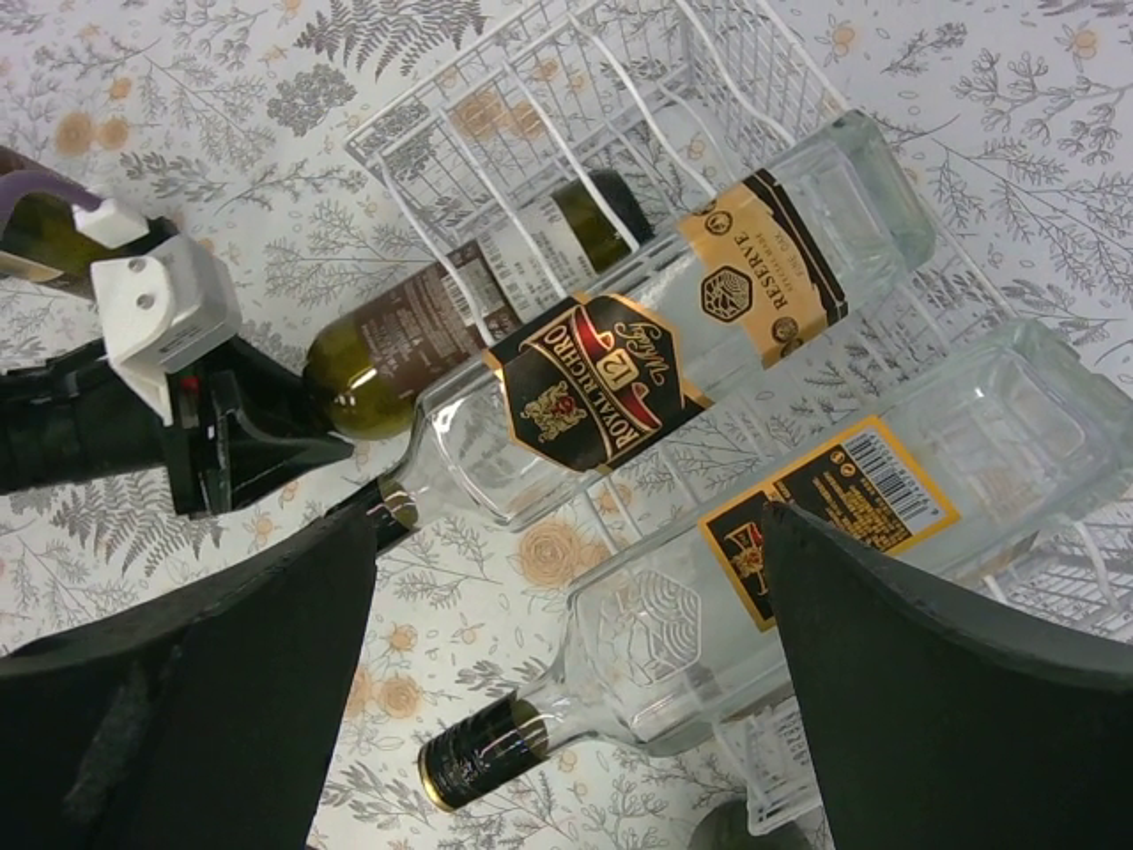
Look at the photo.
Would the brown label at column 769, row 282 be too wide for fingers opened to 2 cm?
Yes
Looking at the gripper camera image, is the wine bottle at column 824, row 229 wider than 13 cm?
No
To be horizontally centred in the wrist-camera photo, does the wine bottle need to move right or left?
left
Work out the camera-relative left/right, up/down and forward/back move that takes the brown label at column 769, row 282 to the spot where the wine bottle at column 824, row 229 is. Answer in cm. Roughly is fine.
right: 2, then up: 2, then back: 0
